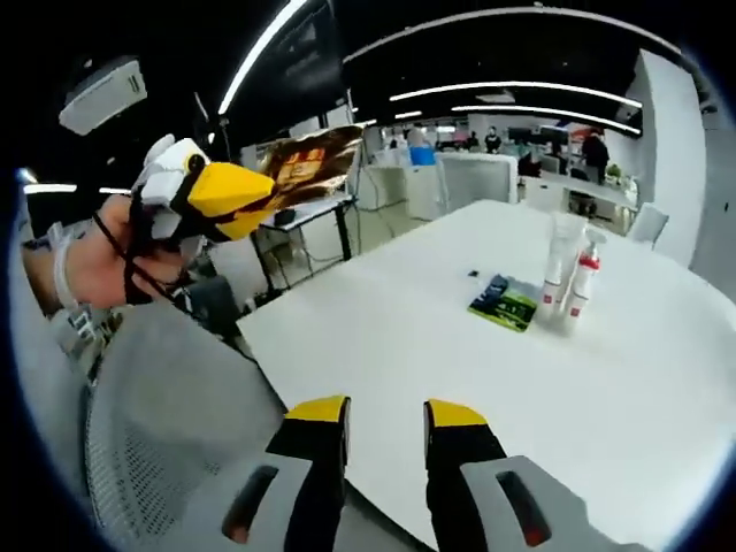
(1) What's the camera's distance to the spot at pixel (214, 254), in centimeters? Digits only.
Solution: 141.0
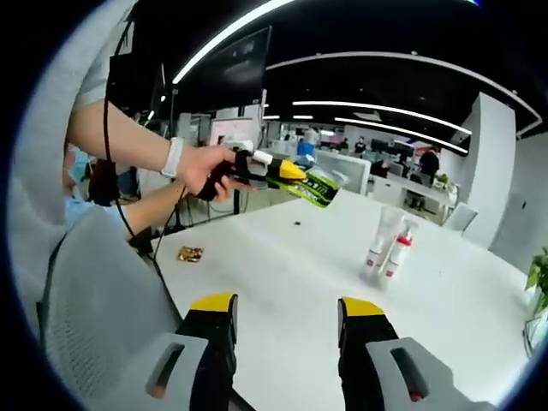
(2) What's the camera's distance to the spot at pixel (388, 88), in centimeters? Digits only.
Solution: 267.0
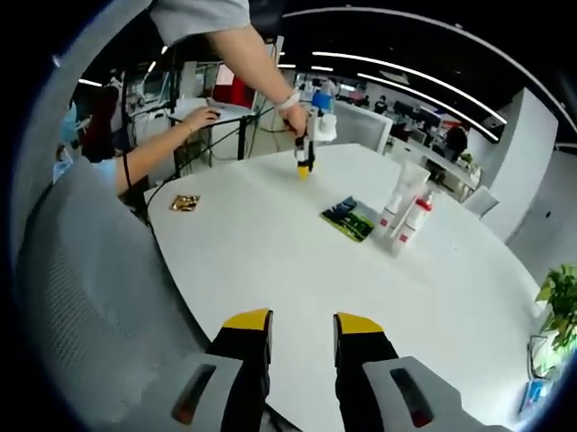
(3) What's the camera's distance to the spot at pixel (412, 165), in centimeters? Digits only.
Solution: 32.2
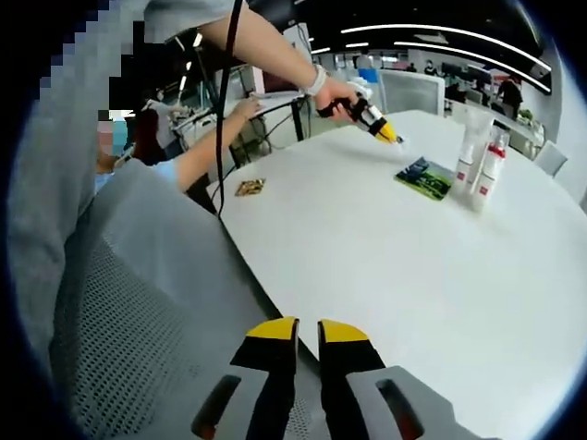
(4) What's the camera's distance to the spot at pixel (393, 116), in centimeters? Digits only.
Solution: 72.0
